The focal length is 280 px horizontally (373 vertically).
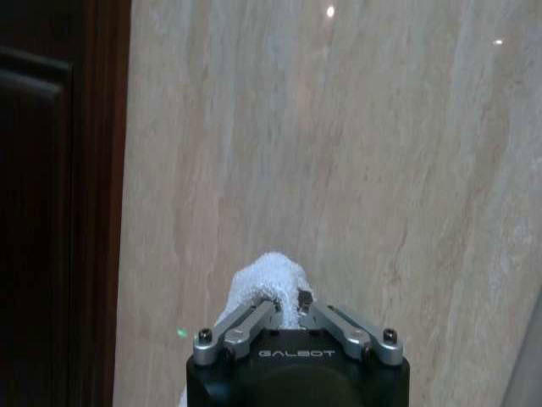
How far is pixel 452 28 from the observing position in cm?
26.2

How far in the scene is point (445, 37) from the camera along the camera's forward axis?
26.3 cm
